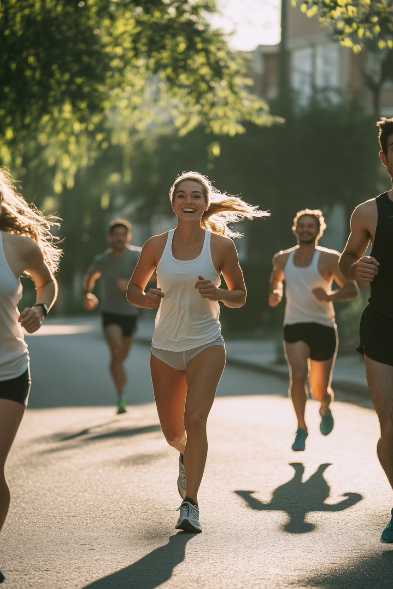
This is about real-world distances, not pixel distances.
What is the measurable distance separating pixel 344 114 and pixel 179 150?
7790 mm

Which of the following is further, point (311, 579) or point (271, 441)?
point (271, 441)

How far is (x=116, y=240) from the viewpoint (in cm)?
2210

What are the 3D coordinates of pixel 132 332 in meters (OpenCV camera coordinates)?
(-0.74, 0.44, 22.36)

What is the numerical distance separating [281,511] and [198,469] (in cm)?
108

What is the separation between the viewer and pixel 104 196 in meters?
41.4

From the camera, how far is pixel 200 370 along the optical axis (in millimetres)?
11245

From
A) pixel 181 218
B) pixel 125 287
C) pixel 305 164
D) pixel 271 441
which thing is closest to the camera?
pixel 181 218

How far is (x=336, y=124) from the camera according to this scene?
53.4 m

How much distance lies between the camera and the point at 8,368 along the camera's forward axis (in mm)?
8927

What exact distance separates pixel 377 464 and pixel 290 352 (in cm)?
185

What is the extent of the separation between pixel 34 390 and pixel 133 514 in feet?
54.1

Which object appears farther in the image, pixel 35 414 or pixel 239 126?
pixel 239 126

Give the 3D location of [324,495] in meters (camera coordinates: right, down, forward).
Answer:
(0.85, 1.34, 12.93)

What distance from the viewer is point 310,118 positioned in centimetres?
5321

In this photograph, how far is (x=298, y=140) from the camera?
52.7 m

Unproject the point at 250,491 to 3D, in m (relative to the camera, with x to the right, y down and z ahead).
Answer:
(0.37, 1.35, 13.26)

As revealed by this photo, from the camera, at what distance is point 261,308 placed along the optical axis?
4952 centimetres

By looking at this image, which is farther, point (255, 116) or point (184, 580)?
point (255, 116)

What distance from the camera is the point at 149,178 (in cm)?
6221

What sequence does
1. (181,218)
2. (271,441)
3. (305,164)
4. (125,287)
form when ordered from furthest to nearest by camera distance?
(305,164) > (125,287) > (271,441) > (181,218)

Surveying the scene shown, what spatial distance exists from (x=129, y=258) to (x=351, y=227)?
12.0m

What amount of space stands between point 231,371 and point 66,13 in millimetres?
6847
